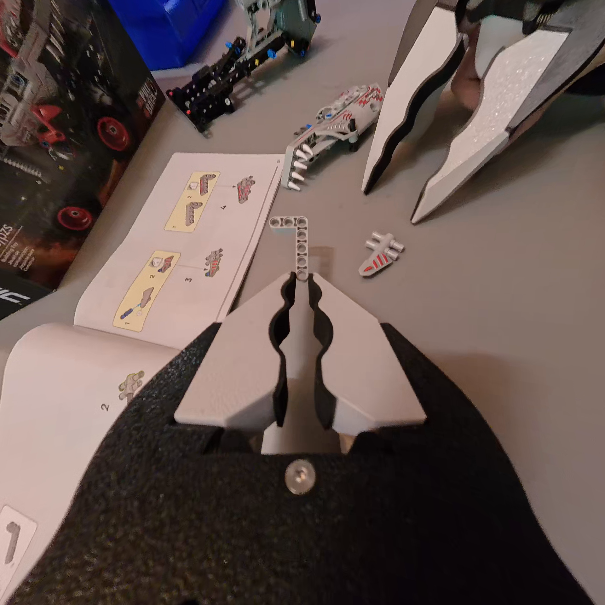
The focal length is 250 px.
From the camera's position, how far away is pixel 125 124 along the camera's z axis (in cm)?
26.4

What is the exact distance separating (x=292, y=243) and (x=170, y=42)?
0.327 meters

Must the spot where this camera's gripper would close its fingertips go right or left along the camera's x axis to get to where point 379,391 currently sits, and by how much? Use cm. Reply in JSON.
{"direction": "right", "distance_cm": 2.2}

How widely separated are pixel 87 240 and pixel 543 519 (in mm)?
369

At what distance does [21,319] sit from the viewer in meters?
0.214

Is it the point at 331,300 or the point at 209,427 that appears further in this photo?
the point at 331,300

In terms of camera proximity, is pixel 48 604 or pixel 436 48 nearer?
pixel 48 604

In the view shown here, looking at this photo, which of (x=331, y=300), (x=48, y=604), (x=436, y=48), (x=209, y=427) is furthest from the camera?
(x=436, y=48)

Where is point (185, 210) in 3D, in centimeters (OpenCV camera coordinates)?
(-10.7, -8.4, 23.1)

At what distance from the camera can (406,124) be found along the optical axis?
17.0cm

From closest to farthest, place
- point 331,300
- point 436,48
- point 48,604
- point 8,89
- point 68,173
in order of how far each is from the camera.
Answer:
1. point 48,604
2. point 331,300
3. point 436,48
4. point 8,89
5. point 68,173

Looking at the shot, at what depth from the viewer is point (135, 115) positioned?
0.274 m

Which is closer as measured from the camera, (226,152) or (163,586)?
(163,586)

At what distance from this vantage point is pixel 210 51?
33.8cm

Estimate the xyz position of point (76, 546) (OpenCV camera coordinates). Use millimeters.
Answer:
(-39, 42, 44)

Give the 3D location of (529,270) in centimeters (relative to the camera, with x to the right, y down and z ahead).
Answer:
(14.1, -2.0, 15.8)

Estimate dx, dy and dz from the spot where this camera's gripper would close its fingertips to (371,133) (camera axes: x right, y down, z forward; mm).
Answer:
(62, -138, 76)

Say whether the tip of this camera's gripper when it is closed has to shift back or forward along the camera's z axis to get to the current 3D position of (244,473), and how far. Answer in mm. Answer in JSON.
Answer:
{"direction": "back", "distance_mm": 102}

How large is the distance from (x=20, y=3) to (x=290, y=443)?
0.352 meters

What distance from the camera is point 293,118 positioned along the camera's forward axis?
25.5 centimetres

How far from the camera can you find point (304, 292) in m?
0.179

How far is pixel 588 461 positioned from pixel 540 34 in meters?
0.206

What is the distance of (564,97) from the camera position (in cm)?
20.6

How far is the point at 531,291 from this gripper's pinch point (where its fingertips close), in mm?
138

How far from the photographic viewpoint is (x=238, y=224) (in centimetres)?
21.3

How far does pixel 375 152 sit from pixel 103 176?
10.10 inches
